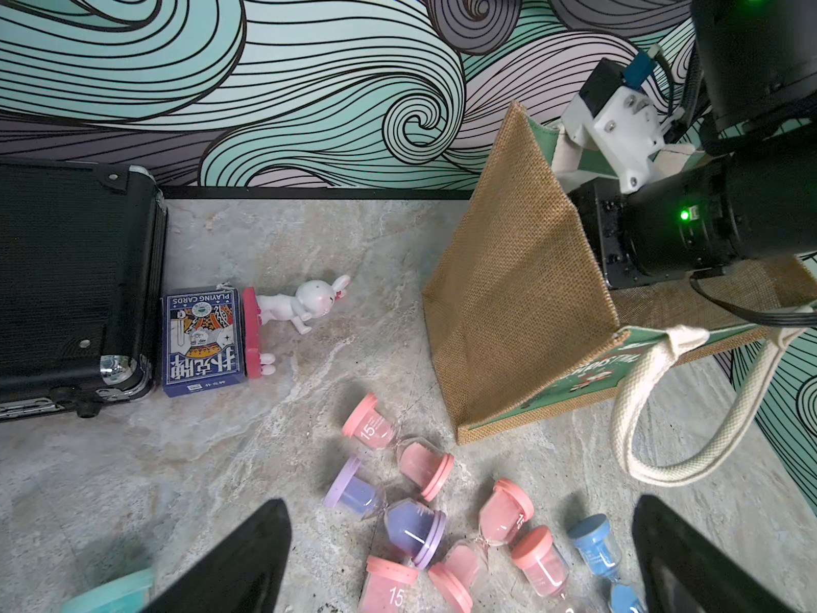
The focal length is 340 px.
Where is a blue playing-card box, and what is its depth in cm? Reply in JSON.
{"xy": [203, 362], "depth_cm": 30.5}
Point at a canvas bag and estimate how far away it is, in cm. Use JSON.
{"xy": [536, 339], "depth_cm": 24.4}
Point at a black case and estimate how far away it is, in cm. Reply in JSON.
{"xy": [70, 222], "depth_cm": 28.3}
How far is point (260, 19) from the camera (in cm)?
32.9
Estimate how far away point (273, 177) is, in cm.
45.5
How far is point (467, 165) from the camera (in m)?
0.56
